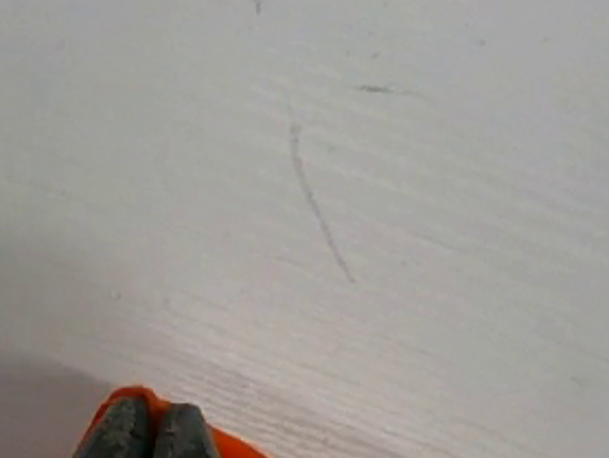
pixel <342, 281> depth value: 208 mm
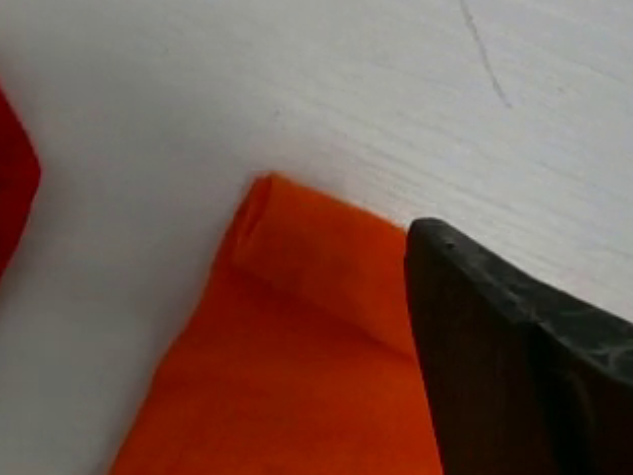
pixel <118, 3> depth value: 177 mm
